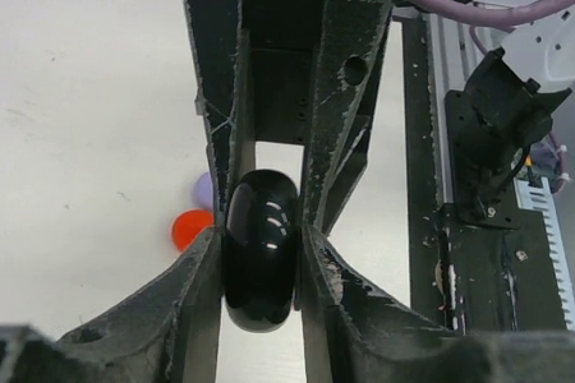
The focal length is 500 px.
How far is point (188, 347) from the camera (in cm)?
8.4
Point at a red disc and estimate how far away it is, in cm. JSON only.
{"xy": [187, 222], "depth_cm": 50.0}
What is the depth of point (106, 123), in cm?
58.7
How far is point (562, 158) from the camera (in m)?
0.60
